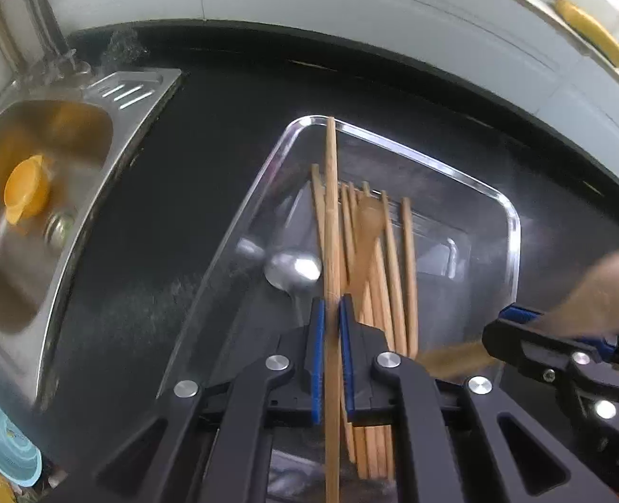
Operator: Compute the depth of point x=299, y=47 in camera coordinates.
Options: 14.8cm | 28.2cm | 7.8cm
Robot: 28.2cm
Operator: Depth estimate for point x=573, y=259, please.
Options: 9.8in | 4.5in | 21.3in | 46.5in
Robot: 9.8in
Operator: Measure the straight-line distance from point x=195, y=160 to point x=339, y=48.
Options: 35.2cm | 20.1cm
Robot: 20.1cm
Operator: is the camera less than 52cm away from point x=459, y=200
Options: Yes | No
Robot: Yes
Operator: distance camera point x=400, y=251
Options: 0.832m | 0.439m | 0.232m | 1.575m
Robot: 0.232m
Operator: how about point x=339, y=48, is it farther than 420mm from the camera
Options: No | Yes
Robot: No
